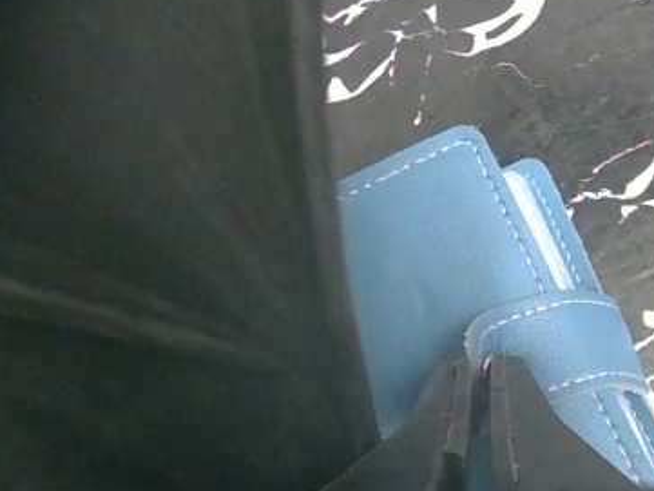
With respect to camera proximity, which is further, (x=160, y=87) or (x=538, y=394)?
(x=538, y=394)

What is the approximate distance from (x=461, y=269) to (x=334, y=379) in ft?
0.203

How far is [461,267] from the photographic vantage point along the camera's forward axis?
0.511ft

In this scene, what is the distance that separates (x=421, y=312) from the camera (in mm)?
156

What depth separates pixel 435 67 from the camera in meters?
0.200

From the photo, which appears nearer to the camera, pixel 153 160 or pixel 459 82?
pixel 153 160

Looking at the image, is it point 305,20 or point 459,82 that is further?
point 459,82

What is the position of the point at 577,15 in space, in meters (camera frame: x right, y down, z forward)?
(0.062, -0.058, 0.190)

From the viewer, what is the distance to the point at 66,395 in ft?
0.276

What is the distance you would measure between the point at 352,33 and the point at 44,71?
147 mm

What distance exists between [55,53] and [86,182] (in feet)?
0.038

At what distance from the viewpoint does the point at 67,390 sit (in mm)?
84

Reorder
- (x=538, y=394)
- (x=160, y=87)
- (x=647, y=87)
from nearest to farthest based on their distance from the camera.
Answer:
(x=160, y=87) → (x=538, y=394) → (x=647, y=87)

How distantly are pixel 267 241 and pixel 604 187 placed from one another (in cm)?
11.6

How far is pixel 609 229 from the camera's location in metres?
0.176

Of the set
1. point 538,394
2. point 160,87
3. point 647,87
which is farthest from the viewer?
point 647,87

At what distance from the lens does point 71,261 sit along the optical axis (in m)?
0.079

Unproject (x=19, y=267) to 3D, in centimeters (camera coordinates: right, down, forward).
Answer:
(-2.7, 0.2, 7.7)

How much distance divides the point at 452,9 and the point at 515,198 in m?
0.068

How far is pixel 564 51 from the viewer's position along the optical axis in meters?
0.190

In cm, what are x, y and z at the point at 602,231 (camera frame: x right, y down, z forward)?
(6.5, -0.4, 17.7)

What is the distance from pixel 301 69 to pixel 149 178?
1.8 centimetres

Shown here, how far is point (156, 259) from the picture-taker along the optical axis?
0.083m
